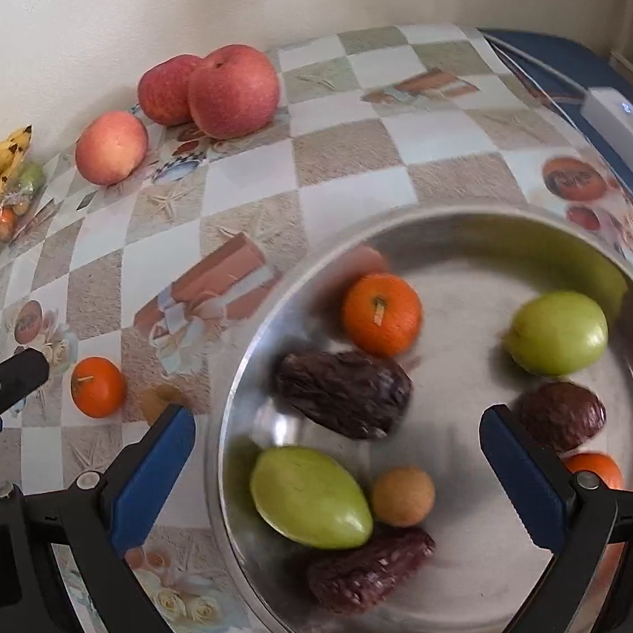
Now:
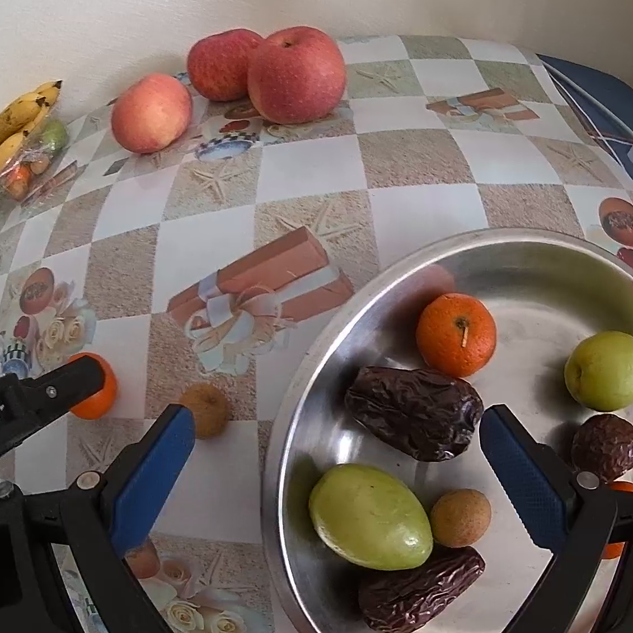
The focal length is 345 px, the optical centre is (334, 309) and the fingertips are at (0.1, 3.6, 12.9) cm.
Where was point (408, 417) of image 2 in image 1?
[331, 396]
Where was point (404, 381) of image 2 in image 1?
[324, 362]
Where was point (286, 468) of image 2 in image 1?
[223, 454]
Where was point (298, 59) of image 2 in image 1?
[226, 77]
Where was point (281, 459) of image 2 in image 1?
[218, 446]
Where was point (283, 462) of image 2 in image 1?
[220, 448]
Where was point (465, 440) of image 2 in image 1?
[391, 416]
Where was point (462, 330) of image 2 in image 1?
[378, 309]
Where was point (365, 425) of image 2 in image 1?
[297, 408]
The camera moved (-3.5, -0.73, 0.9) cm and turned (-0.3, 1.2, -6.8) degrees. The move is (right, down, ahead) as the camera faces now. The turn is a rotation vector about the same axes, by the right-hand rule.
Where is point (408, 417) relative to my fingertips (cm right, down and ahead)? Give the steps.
Same point in image 1: (331, 396)
Lens distortion: small
With the camera's turn undone = (331, 396) rotated by (0.3, -1.2, 6.8) degrees = (314, 393)
Disparity in x = 314 - 408 = -94 px
Pixels from centre = 314 - 334 = -20 px
Depth = (focal length · move right - pixels from centre · move ahead) / disparity = (345 · (-3.5) - (-20) · 0.9) / (-94) = (-1207.5 - (-18)) / (-94) = -1189.5 / (-94) = 12.7 cm
Right of the camera ≈ 2.9 cm
Down from the camera ≈ 4.2 cm
Offset = (right, down, depth) - fingertips = (2.9, 4.2, 12.7) - (0.1, 3.6, 12.9) = (2.8, 0.6, -0.2) cm
Is that point where the fingertips would close? maybe
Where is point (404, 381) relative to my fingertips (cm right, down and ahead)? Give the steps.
Same point in image 1: (324, 362)
Lens distortion: small
With the camera's turn undone = (324, 362) rotated by (0.3, -1.2, 6.8) degrees = (311, 358)
Disparity in x = 311 - 404 = -93 px
Pixels from centre = 311 - 334 = -23 px
Depth = (focal length · move right - pixels from centre · move ahead) / disparity = (345 · (-3.5) - (-23) · 0.9) / (-93) = (-1207.5 - (-20.7)) / (-93) = -1186.8 / (-93) = 12.8 cm
Right of the camera = (x - centre x) · depth / focal length = (404 - 334) · 12.8 / 345 = 2.6 cm
Down from the camera = (y - centre y) · depth / focal length = (381 - 309) · 12.8 / 345 = 2.7 cm
Offset = (right, down, depth) - fingertips = (2.6, 2.7, 12.8) - (0.1, 3.6, 12.9) = (2.5, -0.9, -0.1) cm
Is that point where the fingertips would close? maybe
